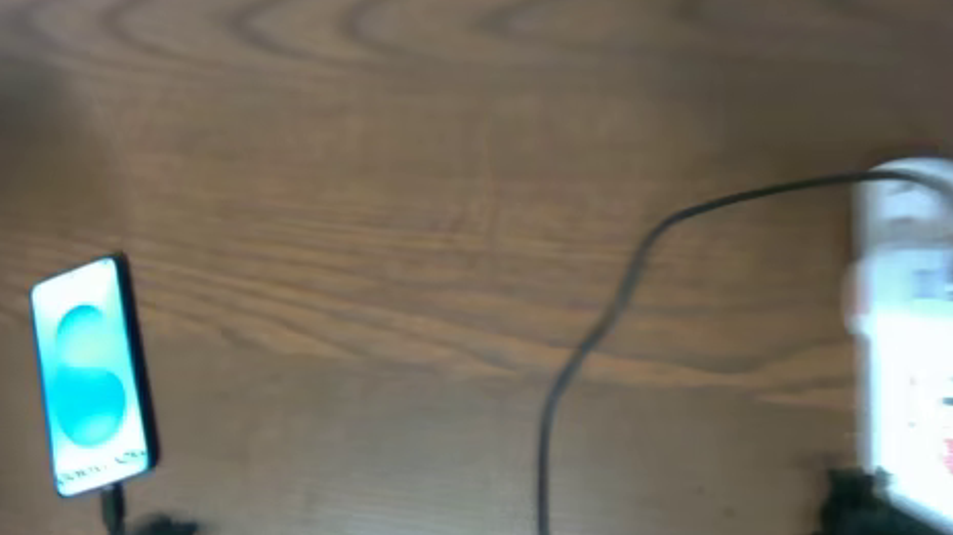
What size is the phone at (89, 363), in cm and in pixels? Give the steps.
Actual span ≈ 15.6 cm
Edge pixels: (74, 269), (110, 483)
Apparent span = sqrt((110 - 74)^2 + (483 - 269)^2) = 217 px
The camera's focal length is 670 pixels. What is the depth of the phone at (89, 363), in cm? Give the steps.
Depth = focal length * actual span / apparent span = 670 * 15.6 / 217 = 48.2 cm
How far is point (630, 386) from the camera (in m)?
0.403
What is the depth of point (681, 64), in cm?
43.8
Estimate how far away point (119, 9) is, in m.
0.525
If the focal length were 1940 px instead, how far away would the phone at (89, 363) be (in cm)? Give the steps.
Depth = focal length * actual span / apparent span = 1940 * 15.6 / 217 = 139.5 cm
